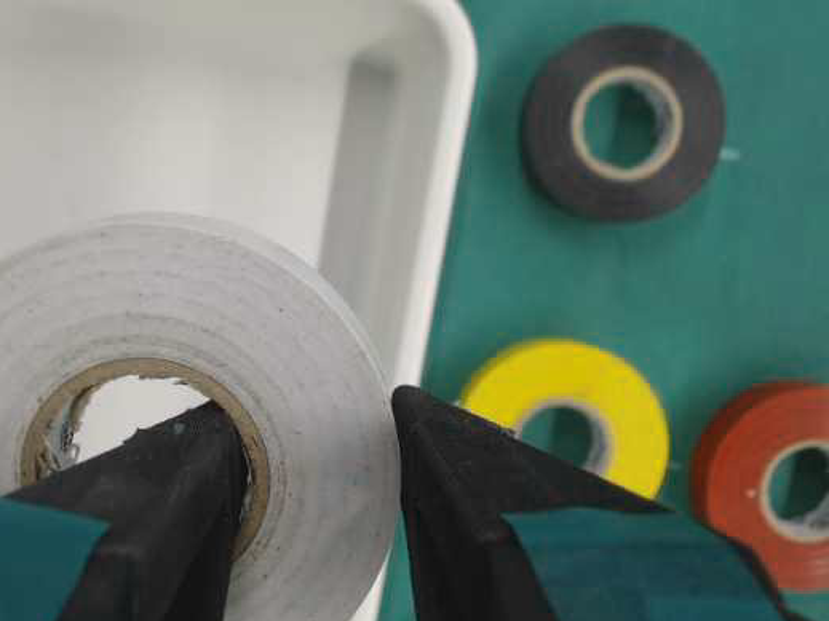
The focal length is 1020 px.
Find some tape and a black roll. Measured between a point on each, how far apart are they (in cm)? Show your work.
Tape: pixel (547, 374), depth ≈ 36.3 cm
Black roll: pixel (649, 59), depth ≈ 34.3 cm
Offset across the image ≈ 11.1 cm
Depth offset = 36.3 - 34.3 = 2.0 cm
Distance = sqrt(offset across the image^2 + depth offset^2) = sqrt(11.1^2 + 2.0^2) = 11.3 cm
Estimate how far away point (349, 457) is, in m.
0.15
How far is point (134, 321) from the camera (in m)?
0.14
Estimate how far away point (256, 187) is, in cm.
37.7
